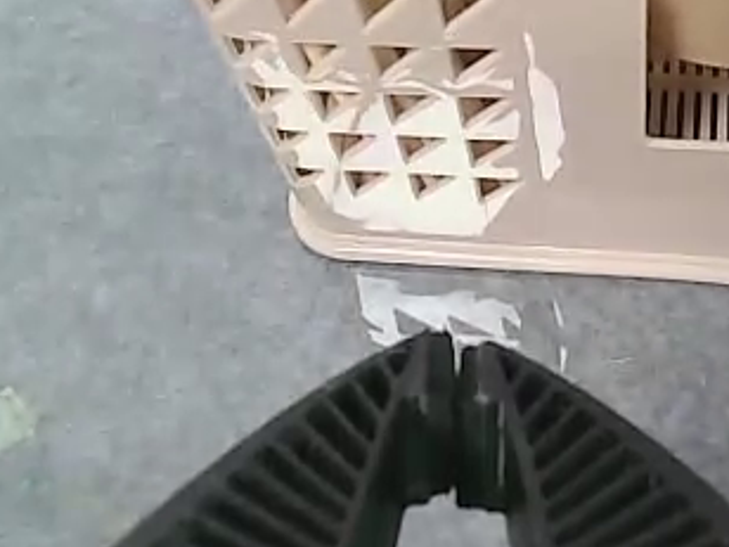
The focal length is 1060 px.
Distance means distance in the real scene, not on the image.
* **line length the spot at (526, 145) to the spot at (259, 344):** 9.1 cm.
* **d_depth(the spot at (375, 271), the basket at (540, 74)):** 8.0 cm.
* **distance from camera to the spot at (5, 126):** 32.8 cm.
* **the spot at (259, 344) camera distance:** 27.6 cm.
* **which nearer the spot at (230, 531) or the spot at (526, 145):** The spot at (230, 531).
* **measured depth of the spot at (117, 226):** 30.2 cm.
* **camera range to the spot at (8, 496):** 27.1 cm.
